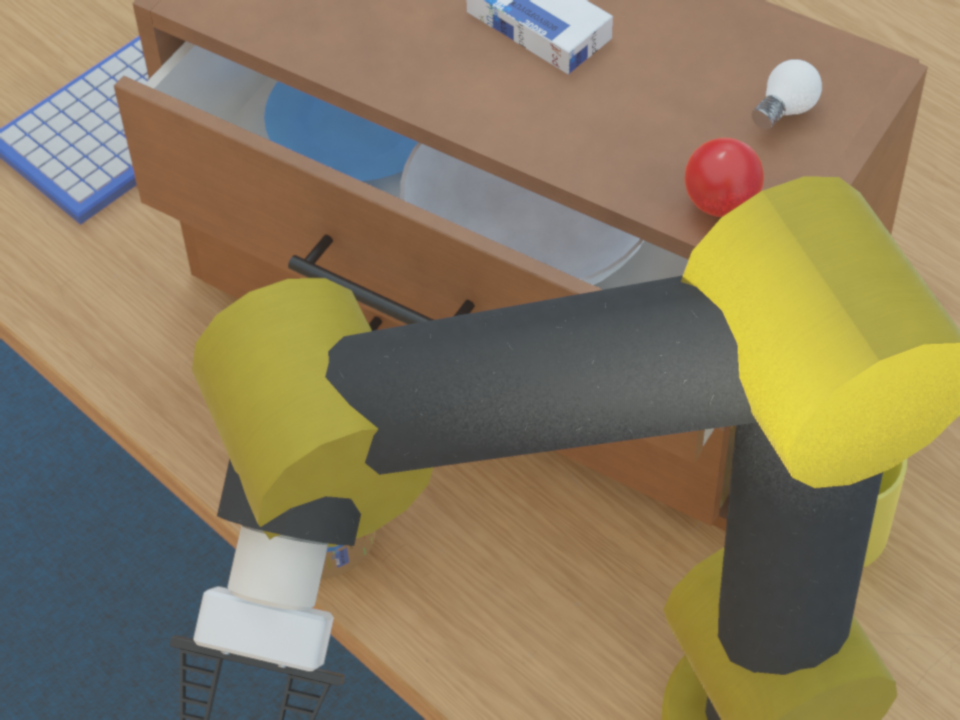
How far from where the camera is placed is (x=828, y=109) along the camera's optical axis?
1.359 m

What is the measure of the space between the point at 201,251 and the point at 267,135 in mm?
124

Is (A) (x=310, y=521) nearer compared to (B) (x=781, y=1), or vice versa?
(A) (x=310, y=521)

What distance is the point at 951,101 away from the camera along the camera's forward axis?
1778 mm

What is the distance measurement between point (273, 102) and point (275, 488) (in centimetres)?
50.4

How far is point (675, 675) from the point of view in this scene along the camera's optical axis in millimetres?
1411

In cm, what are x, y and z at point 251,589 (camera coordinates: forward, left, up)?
(116.6, 13.2, -13.2)

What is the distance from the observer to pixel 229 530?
60.49 inches

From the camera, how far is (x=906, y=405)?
100.6 centimetres

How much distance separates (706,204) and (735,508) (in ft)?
0.724

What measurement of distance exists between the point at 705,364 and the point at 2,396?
5.188ft

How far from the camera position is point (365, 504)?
1178 mm

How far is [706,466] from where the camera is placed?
4.748ft

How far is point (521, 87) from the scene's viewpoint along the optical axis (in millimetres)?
1378

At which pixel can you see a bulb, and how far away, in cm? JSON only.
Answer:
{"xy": [788, 93], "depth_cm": 133.1}

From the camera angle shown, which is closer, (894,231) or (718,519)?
(718,519)

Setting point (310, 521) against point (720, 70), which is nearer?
point (310, 521)

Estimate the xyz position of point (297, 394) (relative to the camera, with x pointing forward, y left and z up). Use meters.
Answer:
(1.134, 0.102, -0.019)
